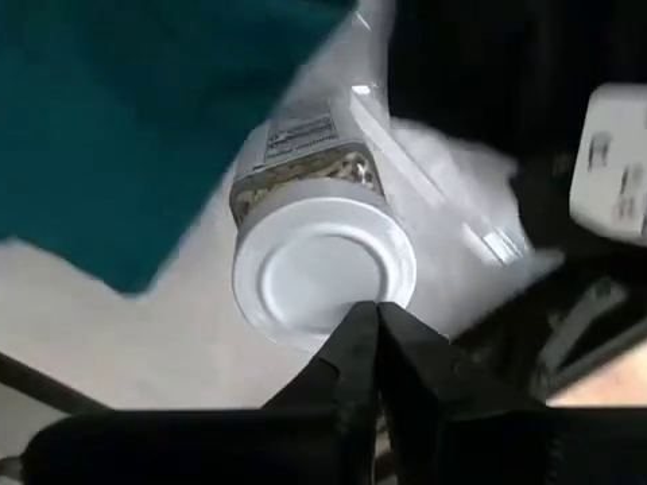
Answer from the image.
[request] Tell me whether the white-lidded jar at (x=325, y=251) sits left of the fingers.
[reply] yes
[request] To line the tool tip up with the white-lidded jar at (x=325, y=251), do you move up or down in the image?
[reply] up
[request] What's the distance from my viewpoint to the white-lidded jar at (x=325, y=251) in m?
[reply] 0.104 metres
